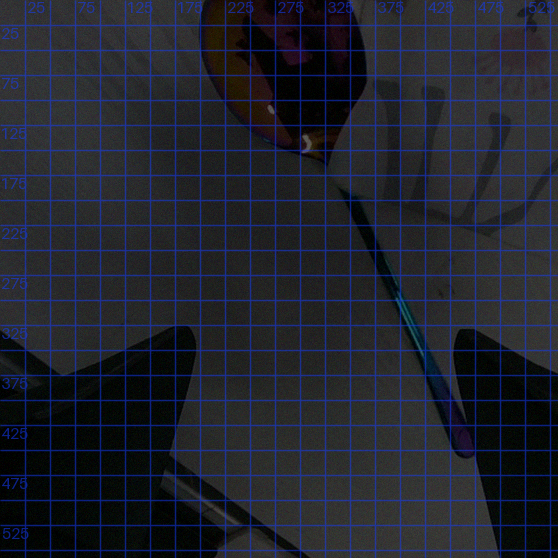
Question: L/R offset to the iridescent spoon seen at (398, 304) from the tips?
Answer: Right by 1.1 in.

